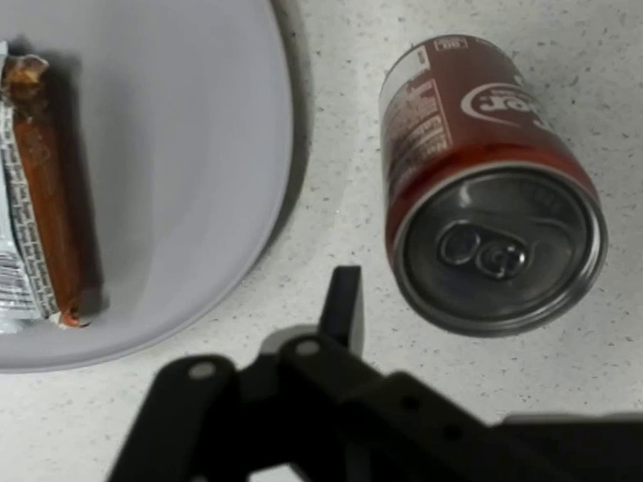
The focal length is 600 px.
Can the hand, opened 7.9 centimeters, get around the red drink can? -> Yes.
What distance separates the red drink can from the camera, in centimetres? -> 15.2
